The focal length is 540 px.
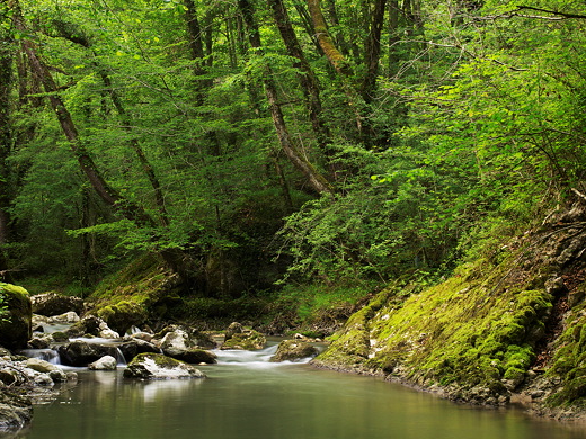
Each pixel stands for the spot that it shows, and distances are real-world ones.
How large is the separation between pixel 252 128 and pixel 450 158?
12.9 m

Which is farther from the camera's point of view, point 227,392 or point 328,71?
point 328,71

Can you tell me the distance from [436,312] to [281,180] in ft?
34.6

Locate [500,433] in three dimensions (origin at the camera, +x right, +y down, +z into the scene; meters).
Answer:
(1.92, 1.98, 4.99)

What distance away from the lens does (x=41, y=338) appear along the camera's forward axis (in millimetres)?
11807

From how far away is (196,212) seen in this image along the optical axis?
742 inches

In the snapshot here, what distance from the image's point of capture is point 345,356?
9781 mm

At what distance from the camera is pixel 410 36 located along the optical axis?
18.4 m

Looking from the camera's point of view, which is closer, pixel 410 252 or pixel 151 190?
pixel 410 252

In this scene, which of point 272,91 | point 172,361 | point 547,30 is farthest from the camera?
point 272,91

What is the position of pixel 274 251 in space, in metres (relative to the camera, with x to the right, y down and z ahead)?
(-0.61, 1.05, 17.67)

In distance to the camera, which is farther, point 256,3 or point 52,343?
point 256,3

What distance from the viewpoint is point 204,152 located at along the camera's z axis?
18.8 metres

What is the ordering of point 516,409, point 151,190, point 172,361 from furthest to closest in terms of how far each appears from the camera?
point 151,190 > point 172,361 > point 516,409

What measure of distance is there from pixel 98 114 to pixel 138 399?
15.5m

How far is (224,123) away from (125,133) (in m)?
3.08

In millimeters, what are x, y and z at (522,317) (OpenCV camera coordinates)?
(2767, 1189, 6520)

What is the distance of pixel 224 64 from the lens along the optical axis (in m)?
21.5

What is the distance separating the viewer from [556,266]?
6930 millimetres

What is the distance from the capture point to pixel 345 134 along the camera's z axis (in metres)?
14.9

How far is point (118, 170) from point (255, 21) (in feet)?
25.7

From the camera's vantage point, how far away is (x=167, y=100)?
57.7 ft

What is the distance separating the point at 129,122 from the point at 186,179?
2659 millimetres
